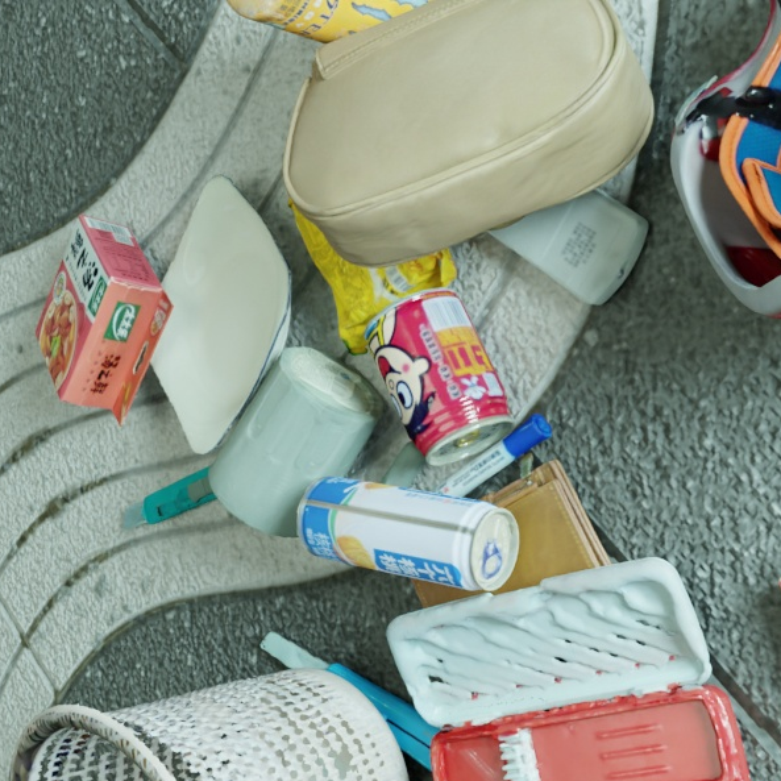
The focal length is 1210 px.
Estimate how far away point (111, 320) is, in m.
0.907
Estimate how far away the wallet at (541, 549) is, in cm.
74.9
